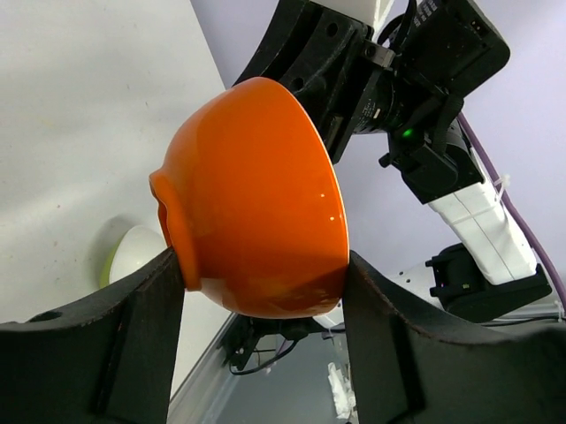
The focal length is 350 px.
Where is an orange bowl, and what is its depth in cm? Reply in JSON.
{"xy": [246, 192], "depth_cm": 11.7}
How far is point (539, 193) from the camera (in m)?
0.677
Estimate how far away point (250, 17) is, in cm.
72.0
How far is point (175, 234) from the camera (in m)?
0.127
